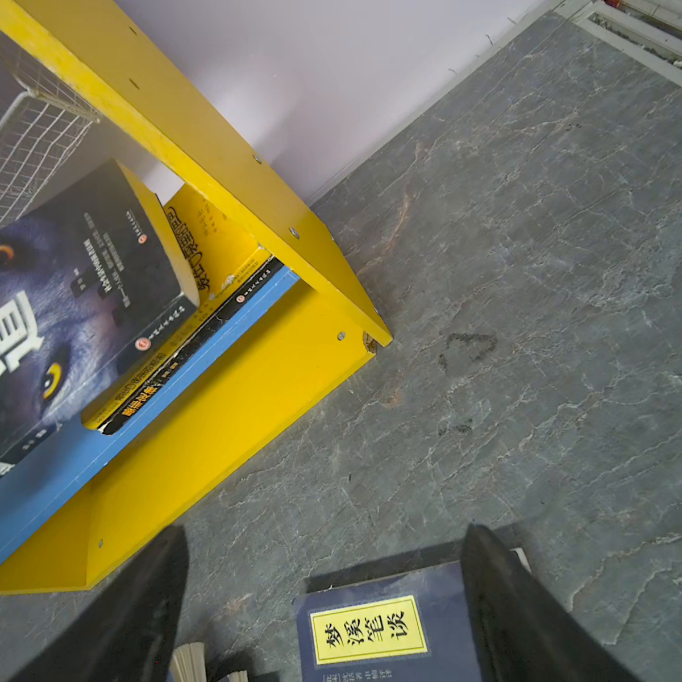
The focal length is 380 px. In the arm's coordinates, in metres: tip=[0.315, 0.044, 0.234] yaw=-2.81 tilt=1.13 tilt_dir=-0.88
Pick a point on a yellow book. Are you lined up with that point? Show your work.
Yellow book: at (224, 254)
Where the gripper would land if lowered vertically: (523, 562)
Error right in the picture ≈ -0.121 m
Error up in the picture ≈ 0.183 m
Picture right, in the arm's axes = (cos(yaw), sin(yaw)) = (cos(-2.81), sin(-2.81)) = (-0.946, -0.326)
Picture up, in the arm's axes = (-sin(yaw), cos(yaw)) = (0.326, -0.946)
Move = error right × picture right + error up × picture up = -0.121 × (-0.946, -0.326) + 0.183 × (0.326, -0.946) = (0.174, -0.134) m
Goal = tip + move = (0.315, 0.044) + (0.174, -0.134) = (0.489, -0.090) m
Length of the move = √(0.174² + (-0.134)²) = 0.220 m
Lined up (within 0.02 m)? 0.220 ≥ 0.02, so no
